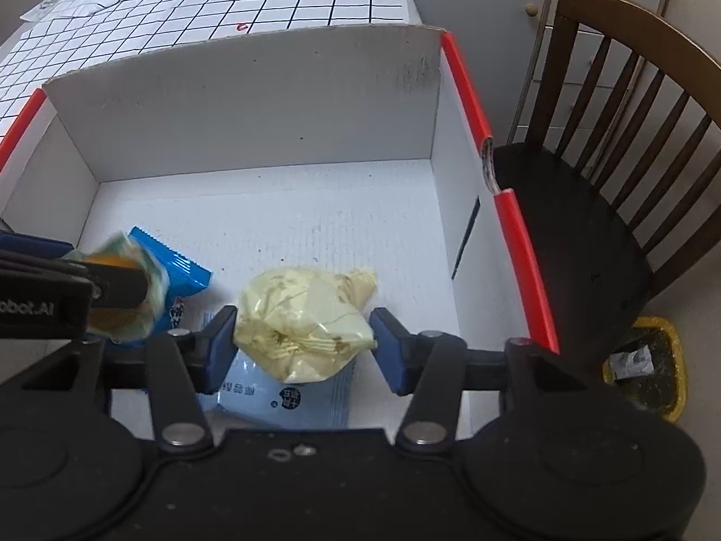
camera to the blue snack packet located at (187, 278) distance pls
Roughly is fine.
222 mm
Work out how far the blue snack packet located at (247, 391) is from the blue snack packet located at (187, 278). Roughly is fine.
72 mm
